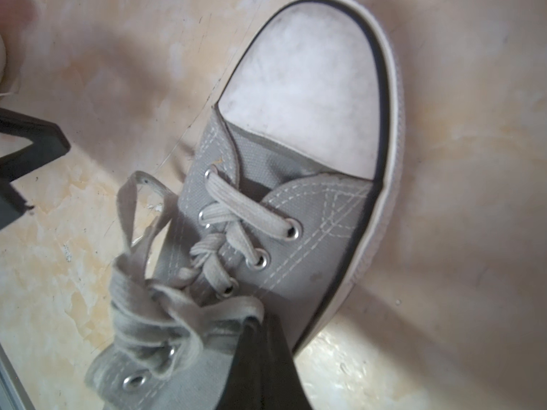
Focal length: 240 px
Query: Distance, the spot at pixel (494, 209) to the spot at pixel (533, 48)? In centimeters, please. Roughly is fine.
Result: 6 centimeters
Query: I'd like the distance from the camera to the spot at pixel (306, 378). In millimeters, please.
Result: 129 millimeters
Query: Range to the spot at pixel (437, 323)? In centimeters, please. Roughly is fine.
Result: 11 centimeters
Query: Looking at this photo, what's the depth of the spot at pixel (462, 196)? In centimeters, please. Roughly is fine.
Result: 10 centimeters
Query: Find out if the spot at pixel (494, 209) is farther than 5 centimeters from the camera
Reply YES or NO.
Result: YES
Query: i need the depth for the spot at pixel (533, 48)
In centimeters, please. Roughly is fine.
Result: 9 centimeters
